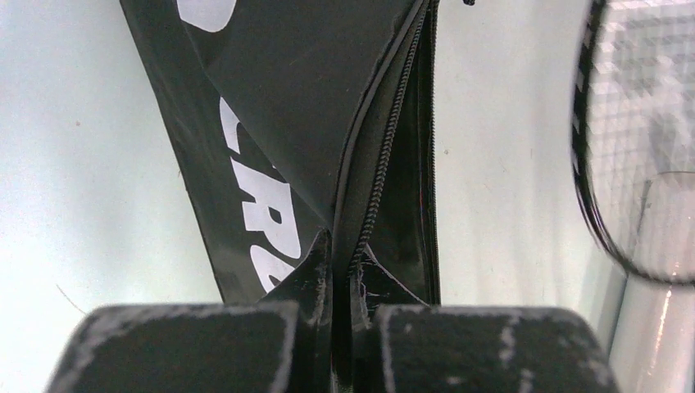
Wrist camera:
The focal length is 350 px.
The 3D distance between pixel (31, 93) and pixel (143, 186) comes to 9cm.
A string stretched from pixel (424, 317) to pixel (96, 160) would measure 28cm.
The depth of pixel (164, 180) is 25cm.
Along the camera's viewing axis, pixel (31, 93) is 23cm out.
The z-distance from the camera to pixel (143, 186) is 25cm.
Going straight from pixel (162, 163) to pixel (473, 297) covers 30cm.
